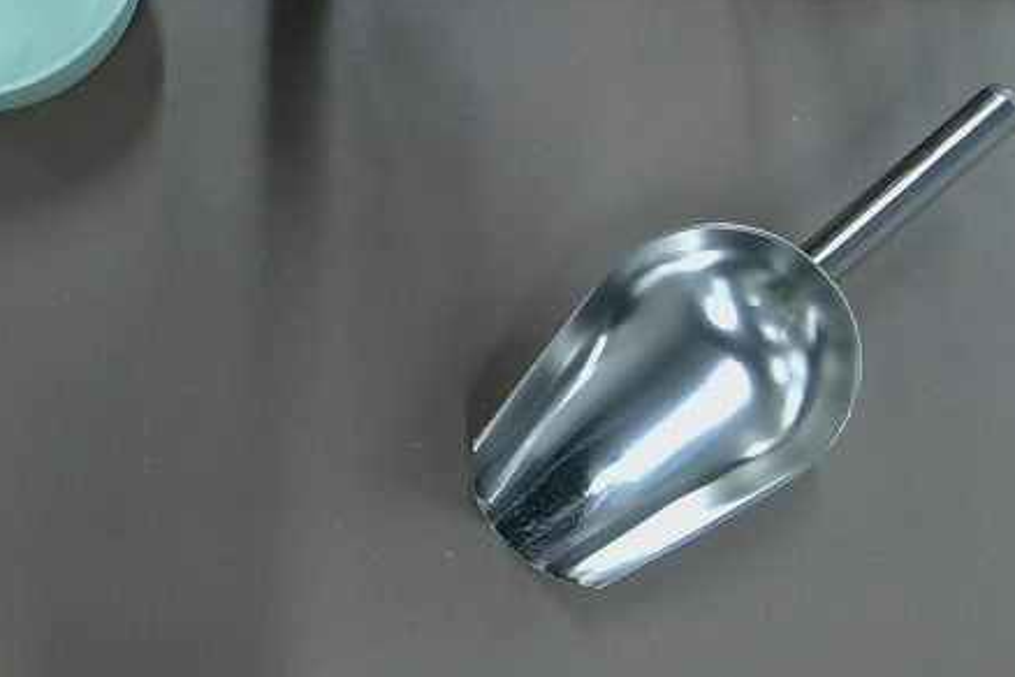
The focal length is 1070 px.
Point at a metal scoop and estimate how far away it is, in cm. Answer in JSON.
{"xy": [700, 381], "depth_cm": 39.6}
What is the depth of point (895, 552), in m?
0.410
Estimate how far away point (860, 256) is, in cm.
38.9
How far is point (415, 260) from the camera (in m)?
0.431
